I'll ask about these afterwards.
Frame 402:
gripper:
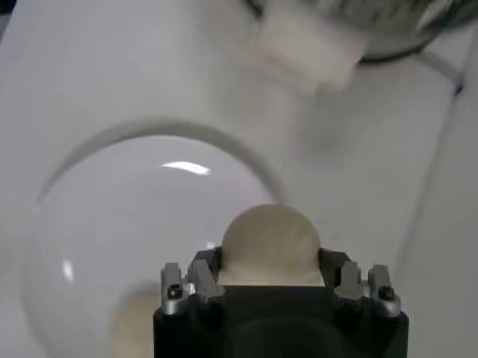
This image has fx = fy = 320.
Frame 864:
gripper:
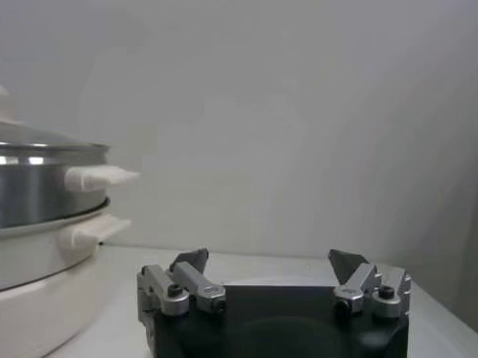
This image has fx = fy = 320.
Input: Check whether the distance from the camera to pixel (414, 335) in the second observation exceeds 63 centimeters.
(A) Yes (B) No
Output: (B) No
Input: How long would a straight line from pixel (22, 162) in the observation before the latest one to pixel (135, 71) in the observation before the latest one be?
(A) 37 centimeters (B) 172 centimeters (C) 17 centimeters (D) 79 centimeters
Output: (C) 17 centimeters
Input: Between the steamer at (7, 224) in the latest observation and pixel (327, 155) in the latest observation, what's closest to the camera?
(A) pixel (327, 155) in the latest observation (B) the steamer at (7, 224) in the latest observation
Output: (B) the steamer at (7, 224) in the latest observation
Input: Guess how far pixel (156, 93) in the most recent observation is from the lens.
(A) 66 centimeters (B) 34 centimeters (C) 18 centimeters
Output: (A) 66 centimeters
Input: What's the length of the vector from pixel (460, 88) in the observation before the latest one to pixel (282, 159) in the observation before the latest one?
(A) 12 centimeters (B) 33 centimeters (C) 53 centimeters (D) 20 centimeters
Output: (B) 33 centimeters
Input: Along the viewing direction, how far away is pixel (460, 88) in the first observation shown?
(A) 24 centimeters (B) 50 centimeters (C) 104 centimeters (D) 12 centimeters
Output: (B) 50 centimeters
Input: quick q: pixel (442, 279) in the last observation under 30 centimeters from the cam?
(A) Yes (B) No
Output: (B) No
